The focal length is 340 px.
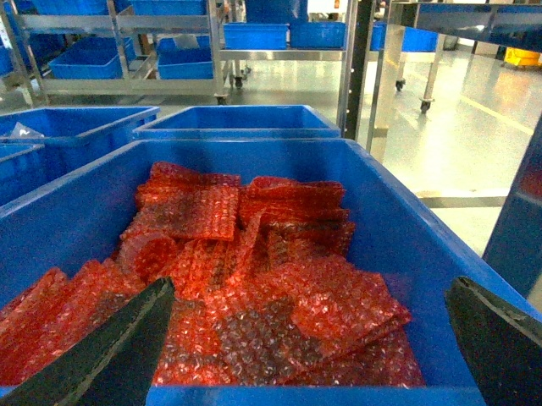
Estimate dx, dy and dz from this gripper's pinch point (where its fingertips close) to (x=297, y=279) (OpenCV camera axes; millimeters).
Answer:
(9, 37, 190)

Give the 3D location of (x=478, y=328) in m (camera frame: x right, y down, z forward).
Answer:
(0.052, 0.030, 0.086)

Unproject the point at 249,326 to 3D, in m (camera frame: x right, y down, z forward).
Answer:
(-0.021, 0.089, 0.259)

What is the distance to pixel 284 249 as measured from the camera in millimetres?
415

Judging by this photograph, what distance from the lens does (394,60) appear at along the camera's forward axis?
0.748 meters

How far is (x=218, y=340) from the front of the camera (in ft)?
0.840

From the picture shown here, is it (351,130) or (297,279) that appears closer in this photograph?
(297,279)

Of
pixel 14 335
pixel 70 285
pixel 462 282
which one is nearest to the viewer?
pixel 462 282

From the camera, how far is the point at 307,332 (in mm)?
254

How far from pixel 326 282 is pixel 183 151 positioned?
359mm

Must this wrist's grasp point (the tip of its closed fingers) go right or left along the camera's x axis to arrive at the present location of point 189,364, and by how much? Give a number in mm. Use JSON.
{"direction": "left", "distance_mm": 70}

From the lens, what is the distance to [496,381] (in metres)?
0.082

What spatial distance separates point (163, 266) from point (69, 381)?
30.1cm

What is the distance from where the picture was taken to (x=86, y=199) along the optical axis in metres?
0.372

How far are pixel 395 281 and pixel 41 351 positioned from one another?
0.883 feet

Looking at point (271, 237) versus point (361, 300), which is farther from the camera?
point (271, 237)

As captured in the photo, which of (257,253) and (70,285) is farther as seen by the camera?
(257,253)

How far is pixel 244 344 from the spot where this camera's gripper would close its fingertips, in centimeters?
16.6

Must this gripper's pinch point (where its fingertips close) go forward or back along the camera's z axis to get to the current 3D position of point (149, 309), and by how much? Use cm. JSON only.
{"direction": "back", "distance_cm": 2.0}

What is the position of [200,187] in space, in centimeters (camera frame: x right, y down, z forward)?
(-11.3, -3.4, 50.2)

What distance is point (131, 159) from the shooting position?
0.488m

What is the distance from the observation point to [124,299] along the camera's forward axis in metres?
0.274

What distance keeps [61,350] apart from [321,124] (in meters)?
0.582

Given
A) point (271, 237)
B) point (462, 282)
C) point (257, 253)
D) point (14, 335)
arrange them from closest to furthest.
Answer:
point (462, 282)
point (14, 335)
point (257, 253)
point (271, 237)

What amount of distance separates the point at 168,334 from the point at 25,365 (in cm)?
8.7

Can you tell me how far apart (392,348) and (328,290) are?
63mm

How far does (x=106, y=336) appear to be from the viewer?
7.2 centimetres
